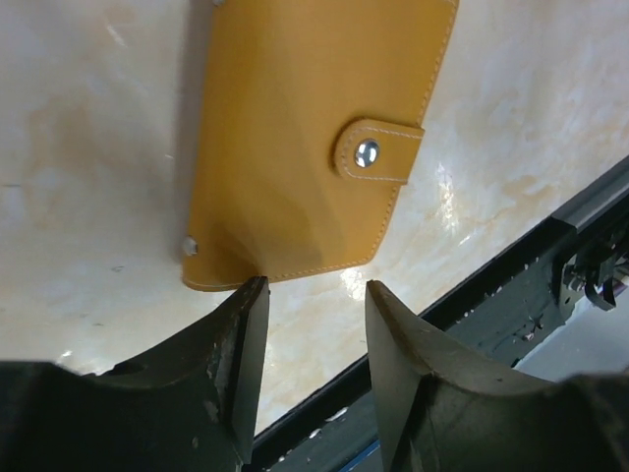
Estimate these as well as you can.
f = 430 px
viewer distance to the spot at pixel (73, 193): 11.9 cm
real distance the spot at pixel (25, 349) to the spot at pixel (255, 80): 11.2 cm
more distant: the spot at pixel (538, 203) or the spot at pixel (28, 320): the spot at pixel (538, 203)
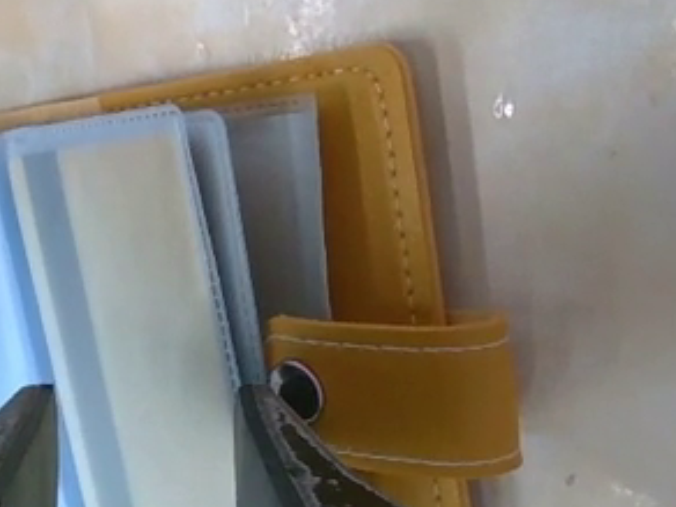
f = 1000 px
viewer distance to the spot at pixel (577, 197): 14.5 cm
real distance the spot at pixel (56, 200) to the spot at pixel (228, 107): 3.8 cm
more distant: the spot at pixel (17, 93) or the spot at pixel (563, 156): the spot at pixel (17, 93)
